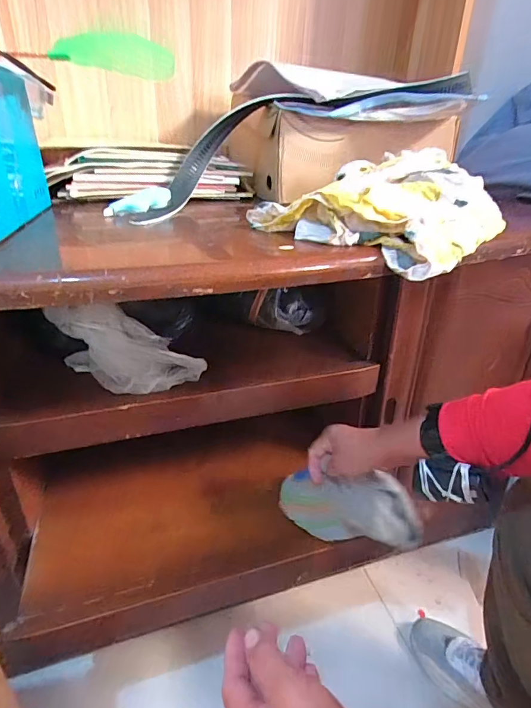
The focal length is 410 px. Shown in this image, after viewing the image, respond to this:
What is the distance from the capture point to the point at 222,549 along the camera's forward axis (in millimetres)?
614

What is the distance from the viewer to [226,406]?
0.578 metres

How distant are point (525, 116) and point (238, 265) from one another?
928 mm

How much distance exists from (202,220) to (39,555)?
55.4cm

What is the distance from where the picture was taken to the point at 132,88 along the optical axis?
0.730 meters

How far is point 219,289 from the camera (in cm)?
36.7

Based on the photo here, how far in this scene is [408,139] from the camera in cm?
68.4

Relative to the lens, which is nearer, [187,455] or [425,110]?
[425,110]

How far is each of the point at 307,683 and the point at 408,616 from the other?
67.8 cm

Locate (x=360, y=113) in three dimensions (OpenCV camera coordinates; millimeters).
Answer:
(144, -367, 613)

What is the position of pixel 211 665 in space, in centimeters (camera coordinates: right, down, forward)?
(-9.2, 52.2, 72.9)

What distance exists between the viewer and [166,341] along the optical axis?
61.7cm

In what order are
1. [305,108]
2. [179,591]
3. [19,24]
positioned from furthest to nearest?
[19,24]
[305,108]
[179,591]

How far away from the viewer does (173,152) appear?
0.661 metres

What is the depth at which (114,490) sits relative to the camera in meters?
0.668

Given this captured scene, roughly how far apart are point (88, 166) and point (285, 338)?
1.348 ft

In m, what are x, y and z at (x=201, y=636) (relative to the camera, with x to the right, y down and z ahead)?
(-0.122, 0.533, 0.818)

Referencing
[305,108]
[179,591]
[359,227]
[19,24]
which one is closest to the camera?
[359,227]

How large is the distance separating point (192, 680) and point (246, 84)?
1034mm

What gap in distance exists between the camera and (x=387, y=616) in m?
0.819

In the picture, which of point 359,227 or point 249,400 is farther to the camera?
point 249,400

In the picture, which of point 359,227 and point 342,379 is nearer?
point 359,227

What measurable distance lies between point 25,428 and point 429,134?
0.763 metres
